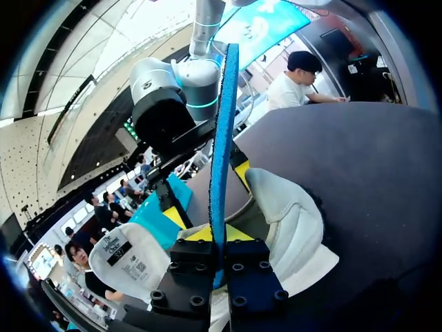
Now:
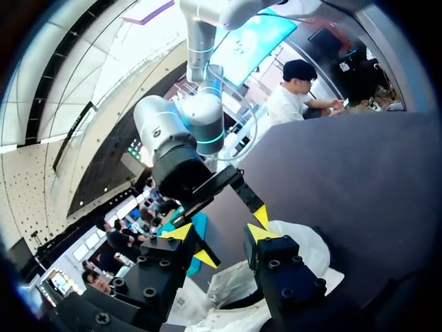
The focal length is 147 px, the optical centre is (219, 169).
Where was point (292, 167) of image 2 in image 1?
[285, 146]
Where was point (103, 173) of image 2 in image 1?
[97, 148]
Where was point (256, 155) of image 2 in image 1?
[250, 135]
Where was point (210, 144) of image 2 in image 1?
[202, 109]
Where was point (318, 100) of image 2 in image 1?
[320, 94]
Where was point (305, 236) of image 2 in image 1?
[294, 193]
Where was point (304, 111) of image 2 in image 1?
[304, 102]
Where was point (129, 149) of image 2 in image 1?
[125, 124]
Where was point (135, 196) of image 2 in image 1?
[126, 172]
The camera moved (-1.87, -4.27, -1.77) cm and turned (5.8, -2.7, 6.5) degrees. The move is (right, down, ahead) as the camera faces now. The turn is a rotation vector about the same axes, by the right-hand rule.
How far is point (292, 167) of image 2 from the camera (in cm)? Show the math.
Same point in image 1: (285, 146)
Lens distortion: too large to triangulate
Estimated depth ~ 38.8 cm
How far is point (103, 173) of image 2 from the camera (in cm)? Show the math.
Same point in image 1: (97, 148)
Lens distortion: too large to triangulate
Estimated depth ~ 539.4 cm
